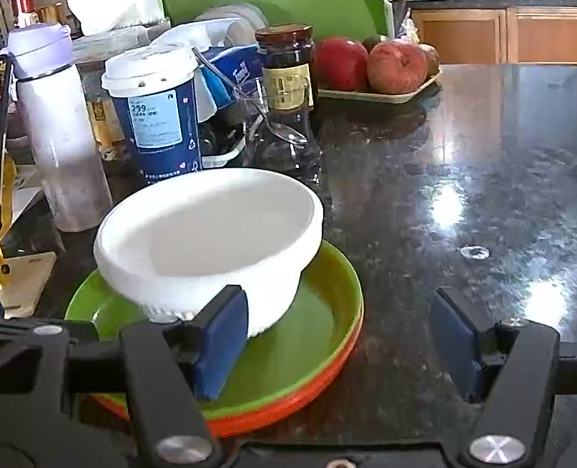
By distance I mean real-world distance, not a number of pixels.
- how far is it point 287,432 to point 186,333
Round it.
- ~19 centimeters
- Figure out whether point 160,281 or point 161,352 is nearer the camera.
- point 161,352
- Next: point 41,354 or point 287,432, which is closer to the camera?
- point 41,354
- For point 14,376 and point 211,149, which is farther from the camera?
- point 211,149
